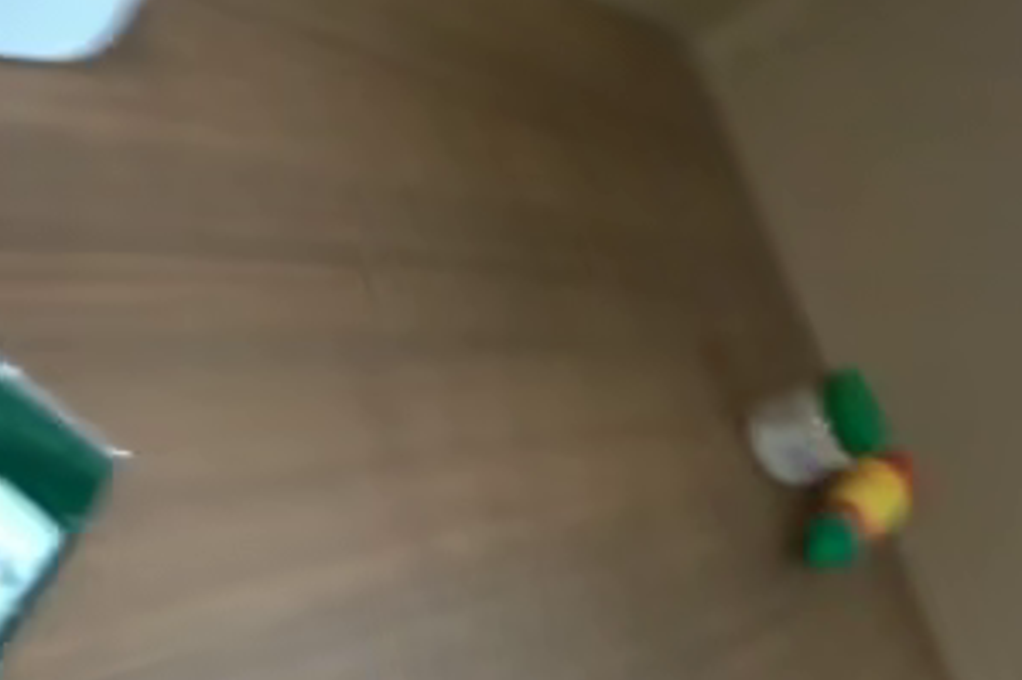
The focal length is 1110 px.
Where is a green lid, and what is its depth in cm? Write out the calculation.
Position in the image: (852, 404)
Edges: (833, 373), (873, 452)
Span in pixels = sqrt((873 - 833)**2 + (452 - 373)**2) = 89 px
True span ~ 6.4 cm
Distance = focal length * true span / span in pixels = 1110 * 6.4 / 89 = 79.8 cm
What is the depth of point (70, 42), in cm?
42.1
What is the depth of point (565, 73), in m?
0.776
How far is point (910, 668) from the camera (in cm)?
90.5
